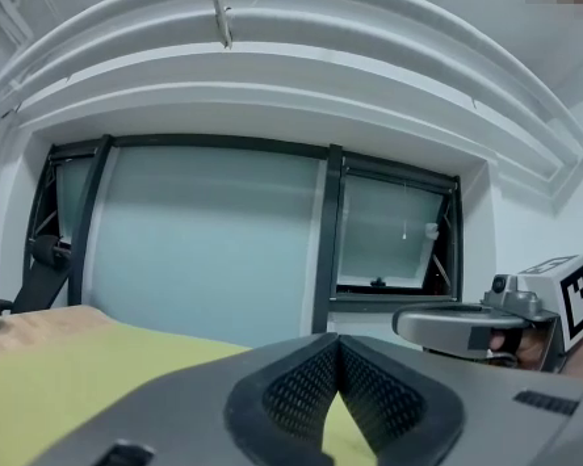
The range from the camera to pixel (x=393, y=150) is 1010 millimeters.
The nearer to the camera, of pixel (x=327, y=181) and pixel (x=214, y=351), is pixel (x=214, y=351).
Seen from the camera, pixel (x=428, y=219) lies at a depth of 1221 millimeters.
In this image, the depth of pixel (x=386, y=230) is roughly 1254 millimeters.
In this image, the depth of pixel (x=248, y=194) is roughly 1192 millimeters.
